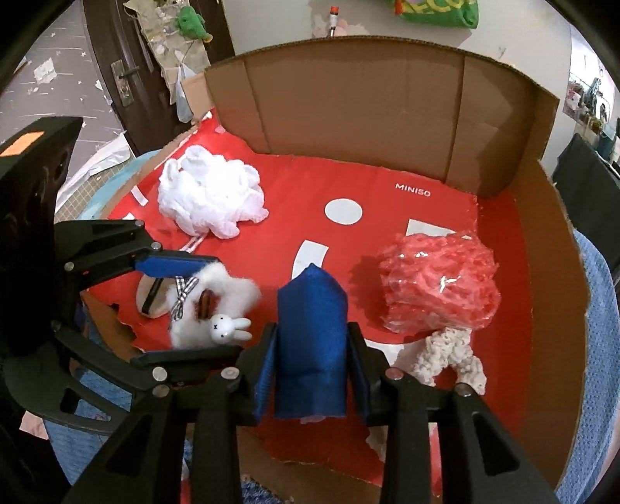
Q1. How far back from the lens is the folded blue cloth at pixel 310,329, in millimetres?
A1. 101 millimetres.

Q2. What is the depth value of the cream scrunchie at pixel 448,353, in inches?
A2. 3.9 inches.

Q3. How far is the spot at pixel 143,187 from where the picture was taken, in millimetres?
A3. 198 millimetres.

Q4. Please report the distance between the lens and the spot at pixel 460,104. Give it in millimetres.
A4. 129 millimetres.

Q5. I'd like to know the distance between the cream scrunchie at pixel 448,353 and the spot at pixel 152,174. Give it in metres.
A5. 0.300 metres.

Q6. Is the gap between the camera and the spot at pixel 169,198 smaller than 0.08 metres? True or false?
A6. False.

